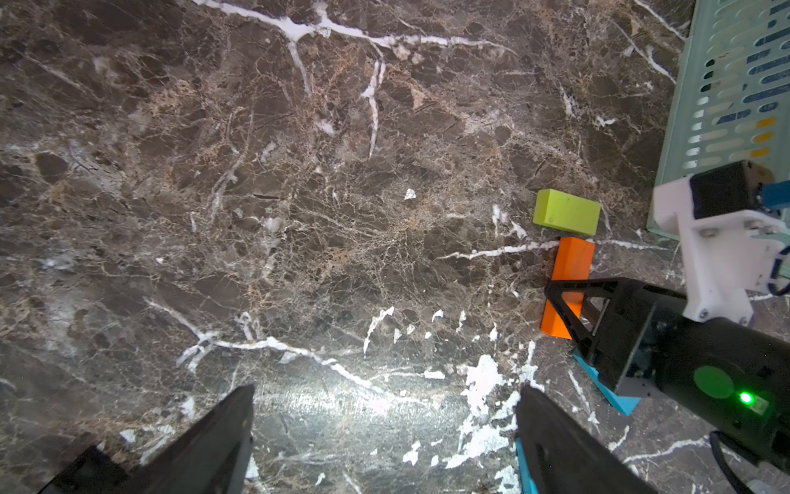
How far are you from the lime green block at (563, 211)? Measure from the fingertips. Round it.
About 24 cm.
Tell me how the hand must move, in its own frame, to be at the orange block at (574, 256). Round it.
18 cm to the right, 4 cm down, 17 cm forward.
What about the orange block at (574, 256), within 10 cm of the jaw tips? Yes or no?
No.
